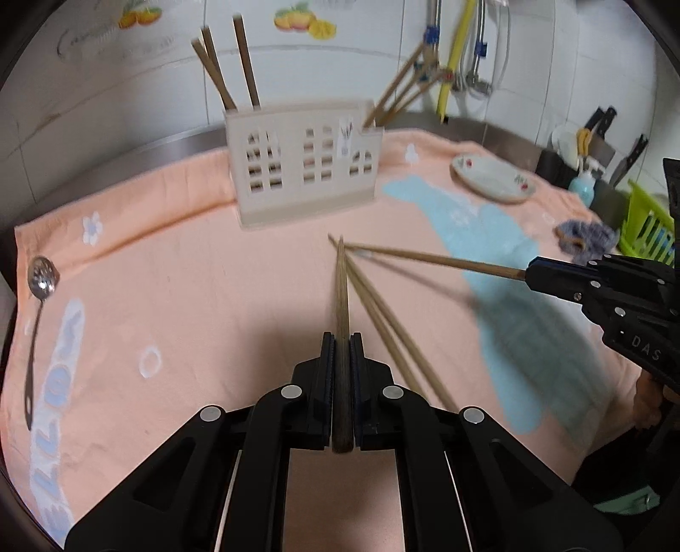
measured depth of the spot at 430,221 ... 33.6 centimetres
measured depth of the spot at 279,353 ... 18.5 centimetres
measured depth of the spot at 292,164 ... 26.8 centimetres
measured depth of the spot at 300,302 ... 22.2 centimetres
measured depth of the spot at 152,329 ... 18.5 centimetres
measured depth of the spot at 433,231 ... 31.7 centimetres
